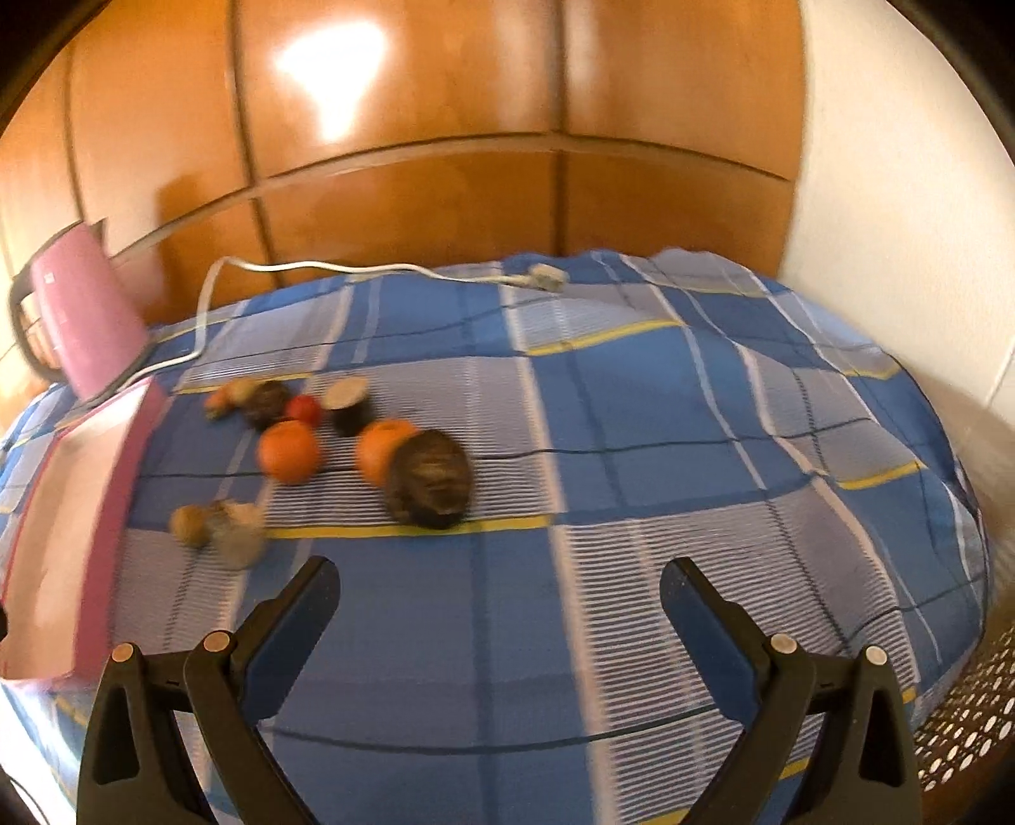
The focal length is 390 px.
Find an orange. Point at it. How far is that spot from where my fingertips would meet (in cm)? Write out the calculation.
Where the fingertips would meet: at (501, 550), depth: about 12.9 cm
Orange: at (382, 436), depth: about 19.1 cm
Ahead = object depth - fingertip depth = 19.1 - 12.9 = 6.2 cm
Right of the fingertips: about -6.0 cm
Down from the fingertips: about -4.0 cm
Distance = sqrt(ahead^2 + right^2 + down^2) = sqrt(6.2^2 + (-6.0)^2 + (-4.0)^2) = 9.5 cm
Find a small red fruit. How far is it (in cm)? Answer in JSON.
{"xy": [301, 408], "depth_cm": 23.4}
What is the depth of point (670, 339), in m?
0.26
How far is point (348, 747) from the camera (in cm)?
10.7
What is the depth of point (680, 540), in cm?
17.5
